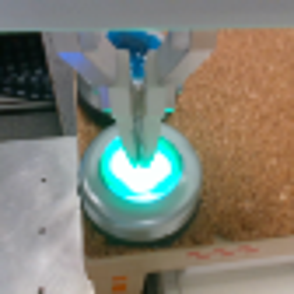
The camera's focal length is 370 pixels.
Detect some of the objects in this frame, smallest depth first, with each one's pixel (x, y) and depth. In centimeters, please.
1. round silver push light: [127, 201], 18.8 cm
2. white metal plate: [40, 204], 69.1 cm
3. black keyboard: [26, 82], 172.2 cm

